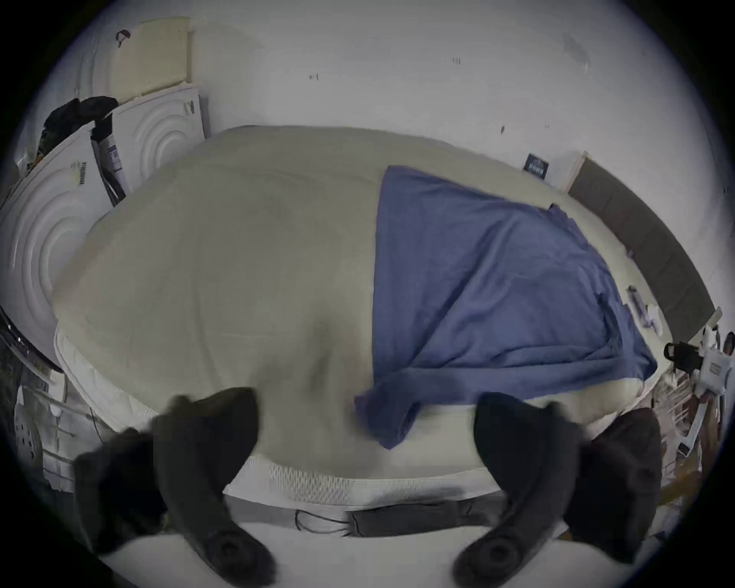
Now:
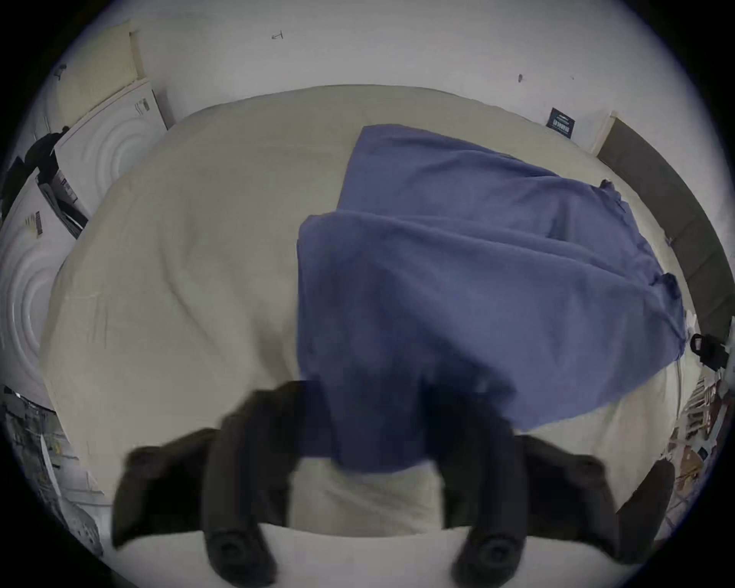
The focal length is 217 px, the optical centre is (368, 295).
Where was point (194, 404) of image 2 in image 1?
[305, 267]
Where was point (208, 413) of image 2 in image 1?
[315, 270]
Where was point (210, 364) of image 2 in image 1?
[318, 250]
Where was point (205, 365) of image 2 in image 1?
[315, 250]
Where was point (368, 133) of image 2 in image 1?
[391, 172]
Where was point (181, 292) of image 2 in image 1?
[291, 223]
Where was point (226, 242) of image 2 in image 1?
[319, 206]
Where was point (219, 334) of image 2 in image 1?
[324, 239]
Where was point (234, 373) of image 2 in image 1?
[334, 253]
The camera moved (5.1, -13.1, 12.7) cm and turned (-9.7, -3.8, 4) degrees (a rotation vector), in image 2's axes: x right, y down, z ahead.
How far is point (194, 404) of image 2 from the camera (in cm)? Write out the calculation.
In image 1: (305, 267)
Lens distortion: too large to triangulate
Estimated depth ≈ 9.4 cm
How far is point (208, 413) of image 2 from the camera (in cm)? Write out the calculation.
In image 1: (315, 270)
Lens distortion: too large to triangulate
Estimated depth ≈ 9.3 cm
